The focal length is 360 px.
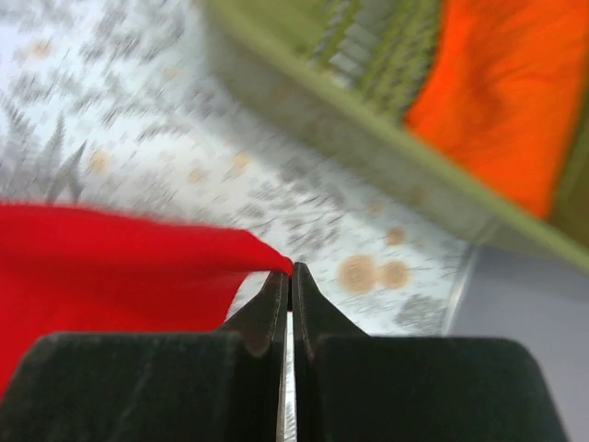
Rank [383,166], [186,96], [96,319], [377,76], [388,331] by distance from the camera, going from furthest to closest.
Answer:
[388,331], [377,76], [186,96], [96,319], [383,166]

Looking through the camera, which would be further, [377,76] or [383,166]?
[377,76]

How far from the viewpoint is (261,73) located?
0.669ft

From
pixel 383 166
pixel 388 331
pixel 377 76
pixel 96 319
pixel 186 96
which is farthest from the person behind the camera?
pixel 388 331

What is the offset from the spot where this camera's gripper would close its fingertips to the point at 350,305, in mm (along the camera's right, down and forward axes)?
(56, 60, 207)

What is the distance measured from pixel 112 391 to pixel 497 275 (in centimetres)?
43.2

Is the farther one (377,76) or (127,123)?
(377,76)

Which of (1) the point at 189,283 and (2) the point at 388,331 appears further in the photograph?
(2) the point at 388,331

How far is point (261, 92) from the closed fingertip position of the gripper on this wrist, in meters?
0.145

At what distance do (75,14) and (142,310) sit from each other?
0.803 ft

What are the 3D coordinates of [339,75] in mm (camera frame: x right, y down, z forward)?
(40, -136, 328)

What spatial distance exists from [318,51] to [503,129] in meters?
0.174

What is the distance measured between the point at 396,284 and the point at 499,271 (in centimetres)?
12.2

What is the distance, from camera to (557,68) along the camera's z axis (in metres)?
0.316

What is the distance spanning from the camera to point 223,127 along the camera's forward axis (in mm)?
320

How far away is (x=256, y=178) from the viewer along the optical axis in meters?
0.329

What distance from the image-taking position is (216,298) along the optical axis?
11.72 inches

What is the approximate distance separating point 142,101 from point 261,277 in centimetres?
18.2

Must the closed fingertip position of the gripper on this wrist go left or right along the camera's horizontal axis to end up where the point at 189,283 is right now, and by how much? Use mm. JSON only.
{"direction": "left", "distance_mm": 83}

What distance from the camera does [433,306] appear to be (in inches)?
14.99

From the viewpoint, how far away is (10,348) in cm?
27.1

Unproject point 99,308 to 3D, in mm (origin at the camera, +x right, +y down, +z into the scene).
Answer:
(-155, 66, 285)

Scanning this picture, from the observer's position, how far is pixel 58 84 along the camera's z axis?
0.938 feet

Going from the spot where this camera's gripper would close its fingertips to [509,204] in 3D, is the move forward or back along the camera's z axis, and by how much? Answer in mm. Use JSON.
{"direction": "forward", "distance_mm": 47}

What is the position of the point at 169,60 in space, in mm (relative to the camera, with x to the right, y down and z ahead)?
(-107, -141, 307)

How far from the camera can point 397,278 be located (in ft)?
1.210

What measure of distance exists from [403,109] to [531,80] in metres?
0.109
